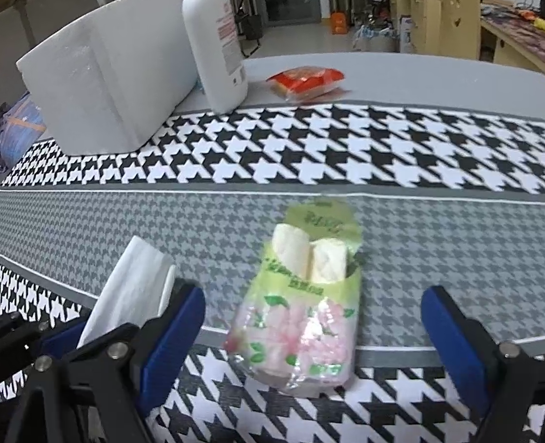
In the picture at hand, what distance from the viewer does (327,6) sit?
114.49 inches

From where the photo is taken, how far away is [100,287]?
7.48 inches

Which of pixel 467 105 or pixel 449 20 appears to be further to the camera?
pixel 449 20

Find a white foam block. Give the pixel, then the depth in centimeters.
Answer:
(112, 69), 23.2 centimeters

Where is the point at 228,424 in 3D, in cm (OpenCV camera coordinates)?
(-2.5, 9.9, 12.1)

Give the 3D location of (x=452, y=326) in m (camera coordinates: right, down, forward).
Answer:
(0.057, 0.035, 0.080)

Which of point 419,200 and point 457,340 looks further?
point 419,200

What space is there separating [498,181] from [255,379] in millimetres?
214

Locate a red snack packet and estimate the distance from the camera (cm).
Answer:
[307,80], 27.7 cm

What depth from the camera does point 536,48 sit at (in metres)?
0.369

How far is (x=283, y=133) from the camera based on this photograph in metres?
0.263

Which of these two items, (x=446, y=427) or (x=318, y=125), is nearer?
(x=446, y=427)

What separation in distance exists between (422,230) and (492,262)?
0.164ft

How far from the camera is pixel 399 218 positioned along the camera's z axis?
17.9 centimetres

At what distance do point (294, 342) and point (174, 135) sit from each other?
260mm

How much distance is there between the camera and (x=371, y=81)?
0.306 m

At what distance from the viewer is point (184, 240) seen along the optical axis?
0.203 m

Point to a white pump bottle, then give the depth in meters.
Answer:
[214, 34], 0.243 meters

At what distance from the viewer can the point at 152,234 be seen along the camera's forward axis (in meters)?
0.213

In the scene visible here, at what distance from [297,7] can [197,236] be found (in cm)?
394.7
